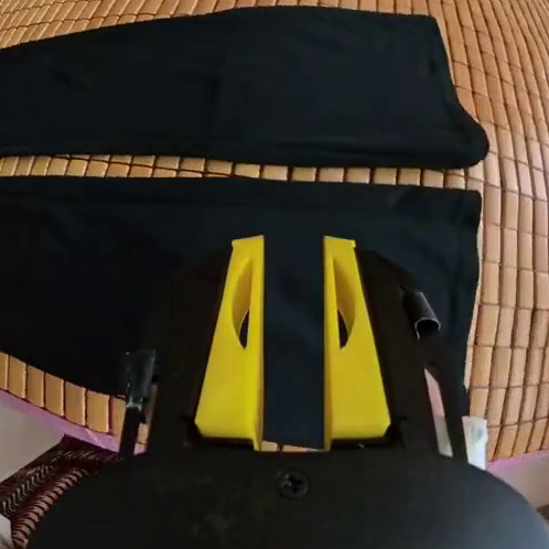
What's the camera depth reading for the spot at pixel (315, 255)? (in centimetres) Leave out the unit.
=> 23.5
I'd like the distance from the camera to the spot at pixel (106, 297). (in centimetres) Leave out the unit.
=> 23.0
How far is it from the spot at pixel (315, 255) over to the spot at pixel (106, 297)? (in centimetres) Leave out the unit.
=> 17.1
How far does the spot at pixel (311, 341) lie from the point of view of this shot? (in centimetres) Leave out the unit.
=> 22.4
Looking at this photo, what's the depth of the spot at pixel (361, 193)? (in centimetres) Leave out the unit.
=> 23.7
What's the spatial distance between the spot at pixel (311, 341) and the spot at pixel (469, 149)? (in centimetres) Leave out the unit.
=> 22.4
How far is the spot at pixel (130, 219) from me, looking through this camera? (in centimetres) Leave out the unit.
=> 23.4
